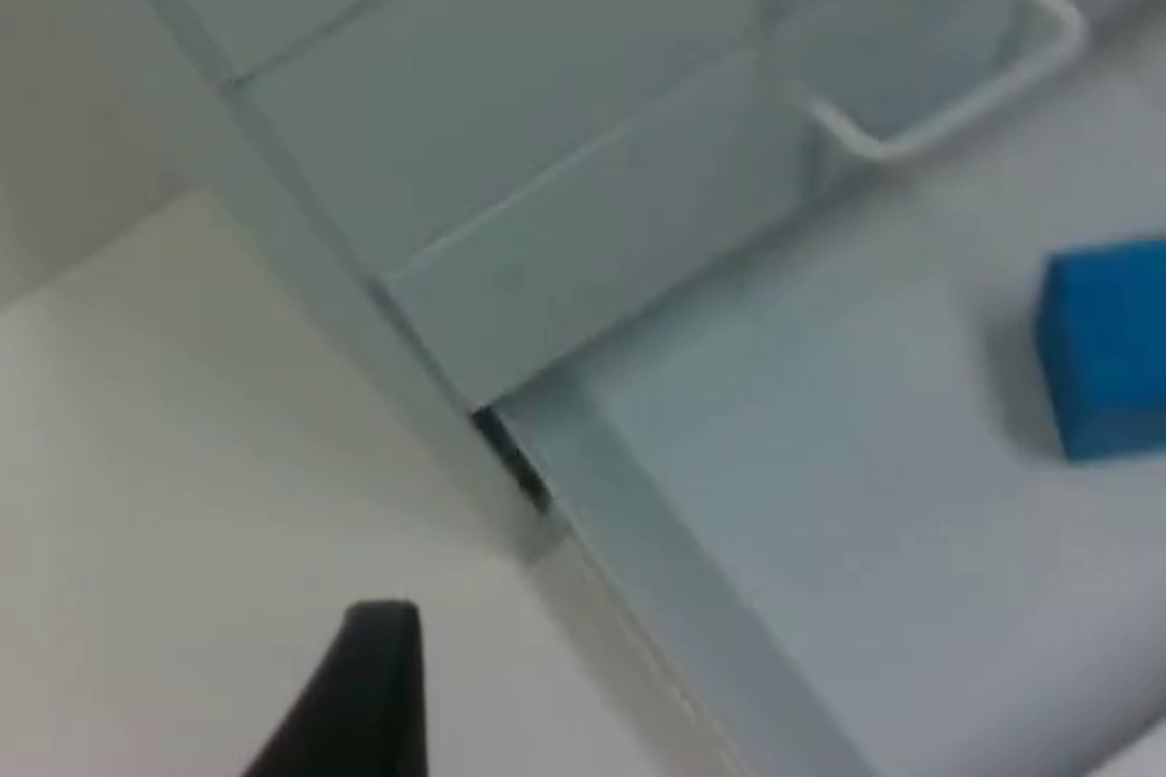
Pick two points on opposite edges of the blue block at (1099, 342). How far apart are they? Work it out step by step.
Real span ≈ 6.7 cm
Endpoints: (1099, 245), (1099, 459)
Apparent span = 459 − 245 = 214 px
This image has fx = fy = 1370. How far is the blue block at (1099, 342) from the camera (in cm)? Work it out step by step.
Depth = focal length × real span / apparent span = 1370 × 6.7 / 214 = 42.9 cm
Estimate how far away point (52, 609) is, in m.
0.553
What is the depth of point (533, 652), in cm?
46.8
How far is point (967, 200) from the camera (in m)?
0.498
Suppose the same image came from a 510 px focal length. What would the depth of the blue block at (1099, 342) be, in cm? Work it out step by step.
Depth = focal length × real span / apparent span = 510 × 6.7 / 214 = 16.0 cm
